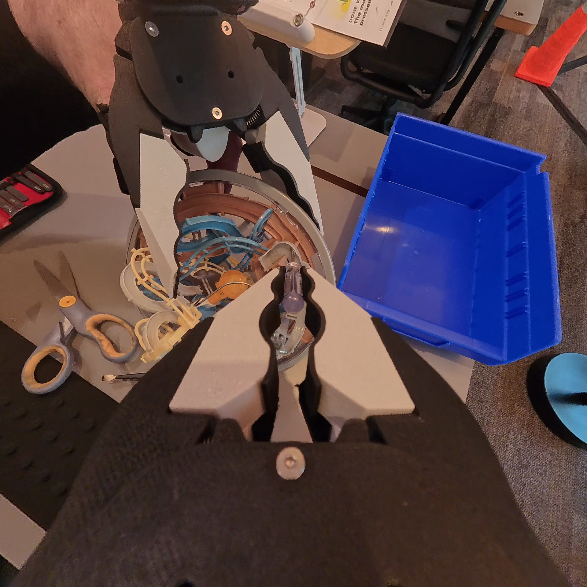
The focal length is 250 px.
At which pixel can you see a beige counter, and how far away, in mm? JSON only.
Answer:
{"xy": [95, 203], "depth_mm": 383}

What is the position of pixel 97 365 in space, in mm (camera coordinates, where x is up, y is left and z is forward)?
(-85, 231, 291)

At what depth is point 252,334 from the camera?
86 millimetres

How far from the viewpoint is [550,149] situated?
5.725ft

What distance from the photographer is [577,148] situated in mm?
1767

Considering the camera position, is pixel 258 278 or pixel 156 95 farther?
pixel 258 278

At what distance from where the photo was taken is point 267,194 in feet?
0.658

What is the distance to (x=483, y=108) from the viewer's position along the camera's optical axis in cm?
190.5

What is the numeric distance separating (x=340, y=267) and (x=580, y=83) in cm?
349.9

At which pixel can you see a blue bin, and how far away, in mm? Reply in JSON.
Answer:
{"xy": [444, 254], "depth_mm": 384}

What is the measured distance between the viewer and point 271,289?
0.111 meters

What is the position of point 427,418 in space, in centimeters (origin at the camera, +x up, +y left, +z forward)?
(-3.1, -3.4, 6.2)

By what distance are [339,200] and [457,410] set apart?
40.4cm

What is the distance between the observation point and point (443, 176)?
1.323ft

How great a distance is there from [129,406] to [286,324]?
0.519 feet

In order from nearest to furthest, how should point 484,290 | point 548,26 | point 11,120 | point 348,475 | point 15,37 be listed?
point 348,475
point 15,37
point 11,120
point 484,290
point 548,26

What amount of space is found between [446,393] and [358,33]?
1.337 feet

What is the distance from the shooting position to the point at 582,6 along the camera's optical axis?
1.713m

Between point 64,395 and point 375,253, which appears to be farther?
point 375,253
